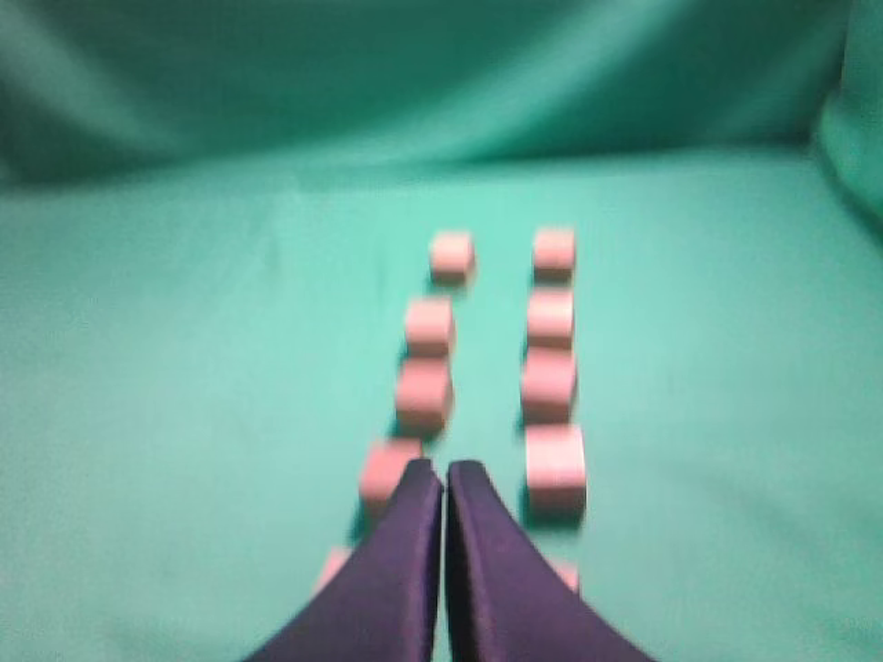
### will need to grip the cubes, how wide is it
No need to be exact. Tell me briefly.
About 30 millimeters.

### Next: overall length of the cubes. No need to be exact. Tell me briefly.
I'd say 43 millimeters.

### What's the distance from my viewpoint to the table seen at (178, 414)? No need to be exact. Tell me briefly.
Estimated at 446 millimeters.

